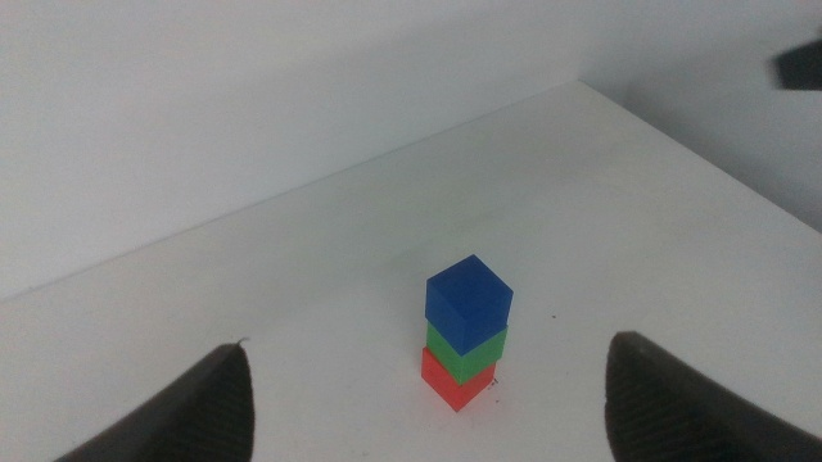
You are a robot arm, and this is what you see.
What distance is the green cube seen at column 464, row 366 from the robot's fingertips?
The green cube seen at column 464, row 366 is 38 cm away.
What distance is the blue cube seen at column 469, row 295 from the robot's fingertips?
The blue cube seen at column 469, row 295 is 34 cm away.
